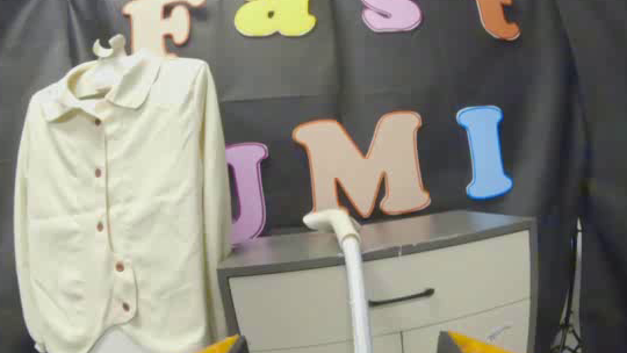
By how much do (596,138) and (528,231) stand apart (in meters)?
0.781

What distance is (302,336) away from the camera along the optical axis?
539 millimetres

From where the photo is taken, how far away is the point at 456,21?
1059 millimetres

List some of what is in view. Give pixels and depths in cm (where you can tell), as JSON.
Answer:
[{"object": "cream shirt", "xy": [116, 203], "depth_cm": 58.2}, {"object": "pale cabinet", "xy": [453, 308], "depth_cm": 56.5}, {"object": "hanger", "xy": [110, 55]}, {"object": "dark handle", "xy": [391, 301], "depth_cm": 54.9}]

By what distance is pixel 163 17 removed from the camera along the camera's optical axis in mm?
1001

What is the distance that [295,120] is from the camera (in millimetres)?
992

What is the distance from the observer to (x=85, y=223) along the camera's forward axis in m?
0.570

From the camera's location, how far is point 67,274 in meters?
0.550

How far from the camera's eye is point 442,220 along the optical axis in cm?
74.3

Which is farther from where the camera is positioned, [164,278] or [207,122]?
[207,122]

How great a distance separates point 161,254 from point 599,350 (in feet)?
5.031

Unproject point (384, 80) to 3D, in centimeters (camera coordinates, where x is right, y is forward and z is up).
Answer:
(19.7, 102.6, 31.1)

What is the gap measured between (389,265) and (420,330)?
14.7cm

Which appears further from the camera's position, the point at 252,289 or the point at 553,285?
the point at 553,285

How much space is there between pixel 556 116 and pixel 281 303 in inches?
42.20

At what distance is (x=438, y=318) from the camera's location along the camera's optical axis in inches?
22.12

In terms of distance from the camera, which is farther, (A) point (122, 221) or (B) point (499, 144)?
(B) point (499, 144)

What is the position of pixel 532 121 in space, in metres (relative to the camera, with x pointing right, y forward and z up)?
(0.692, 1.056, 0.207)
